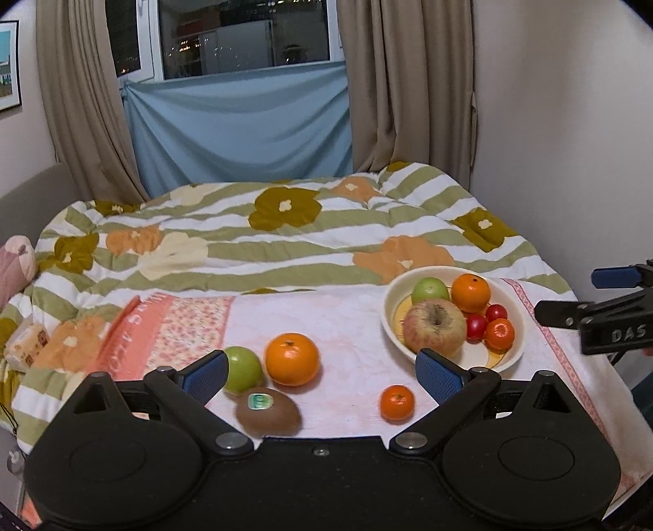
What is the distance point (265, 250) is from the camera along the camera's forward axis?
0.87m

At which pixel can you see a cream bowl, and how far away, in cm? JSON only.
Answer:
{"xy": [391, 311], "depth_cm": 39.0}

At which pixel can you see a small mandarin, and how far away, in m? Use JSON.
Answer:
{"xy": [397, 402], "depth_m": 0.273}

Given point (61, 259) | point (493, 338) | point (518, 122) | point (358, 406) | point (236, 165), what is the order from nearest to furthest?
point (358, 406) < point (493, 338) < point (61, 259) < point (518, 122) < point (236, 165)

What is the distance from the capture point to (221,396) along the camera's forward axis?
316 mm

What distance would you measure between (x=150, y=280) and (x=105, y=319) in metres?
0.18

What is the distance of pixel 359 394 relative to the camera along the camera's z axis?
313 millimetres

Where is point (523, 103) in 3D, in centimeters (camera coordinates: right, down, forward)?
(79.7, -71.3, 84.8)

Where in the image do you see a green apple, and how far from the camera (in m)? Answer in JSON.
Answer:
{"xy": [244, 369], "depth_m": 0.299}

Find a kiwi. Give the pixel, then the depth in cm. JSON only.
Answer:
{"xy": [268, 411], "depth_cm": 26.4}

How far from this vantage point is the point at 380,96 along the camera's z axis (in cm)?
106.8

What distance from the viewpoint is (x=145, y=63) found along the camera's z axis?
1037mm

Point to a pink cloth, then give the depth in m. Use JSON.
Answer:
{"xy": [347, 323], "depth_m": 0.399}

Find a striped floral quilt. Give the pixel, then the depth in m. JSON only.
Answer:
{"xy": [261, 241], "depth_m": 0.906}

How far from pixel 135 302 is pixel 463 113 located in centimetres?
151.0

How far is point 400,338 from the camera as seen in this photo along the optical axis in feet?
1.20

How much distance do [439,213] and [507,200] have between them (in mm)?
413

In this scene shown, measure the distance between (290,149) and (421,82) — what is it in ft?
2.39

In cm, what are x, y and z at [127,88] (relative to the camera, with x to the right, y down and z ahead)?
(-99.3, -100.2, 107.7)

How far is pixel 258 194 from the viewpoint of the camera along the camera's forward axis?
1095mm

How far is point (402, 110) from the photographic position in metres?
1.11

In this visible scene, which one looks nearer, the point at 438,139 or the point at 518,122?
the point at 518,122

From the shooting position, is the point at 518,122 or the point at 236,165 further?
the point at 236,165
